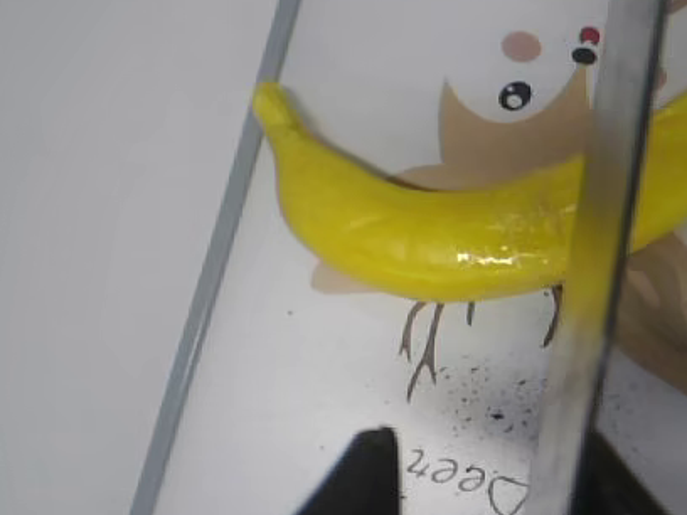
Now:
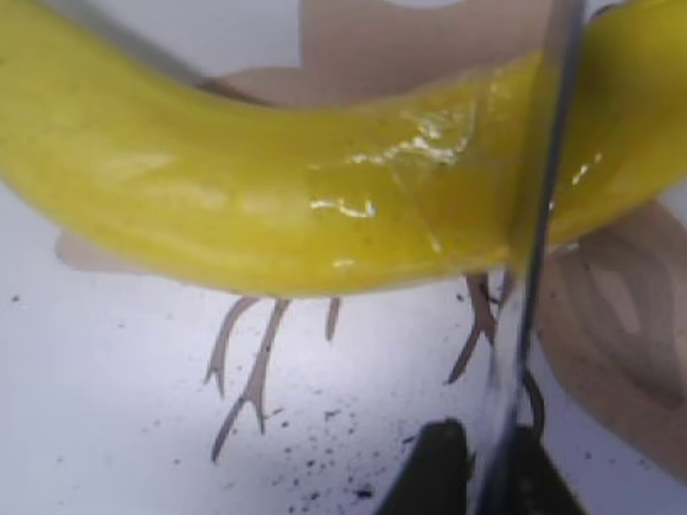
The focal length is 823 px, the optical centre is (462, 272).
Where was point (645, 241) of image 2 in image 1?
[659, 250]
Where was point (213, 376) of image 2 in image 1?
[403, 350]
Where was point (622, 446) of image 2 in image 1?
[655, 379]
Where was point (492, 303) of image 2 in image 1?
[564, 294]
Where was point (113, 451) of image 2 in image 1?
[349, 398]
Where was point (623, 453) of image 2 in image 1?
[656, 384]
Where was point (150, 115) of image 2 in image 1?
[372, 202]
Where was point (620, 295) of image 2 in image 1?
[645, 285]
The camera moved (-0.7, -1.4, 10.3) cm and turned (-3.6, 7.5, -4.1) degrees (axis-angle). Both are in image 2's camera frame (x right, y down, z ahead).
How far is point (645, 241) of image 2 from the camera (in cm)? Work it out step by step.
Same point in image 1: (659, 250)
Lens distortion: small
With the camera's turn undone = (659, 250) rotated by (3.6, -7.5, 4.1) degrees = (551, 209)
Shift in x = 551 - 645 = -94 px
Pixels from centre = 551 - 462 = 89 px
Depth = (focal length × move right - pixels from centre × move ahead) / shift = (823 × (-0.7) - 89 × 10.3) / (-94) = (-576.1 - 916.7) / (-94) = -1492.8 / (-94) = 15.9 cm
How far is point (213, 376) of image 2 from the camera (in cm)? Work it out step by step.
Same point in image 1: (403, 350)
Lens distortion: small
With the camera's turn undone = (403, 350) rotated by (3.6, -7.5, 4.1) degrees = (290, 291)
Shift in y = 291 - 376 = -85 px
Pixels from centre = 291 - 272 = 19 px
Depth = (focal length × move down - pixels from centre × move ahead) / shift = (823 × (-1.4) - 19 × 10.3) / (-85) = (-1152.2 - 195.7) / (-85) = -1347.9 / (-85) = 15.9 cm
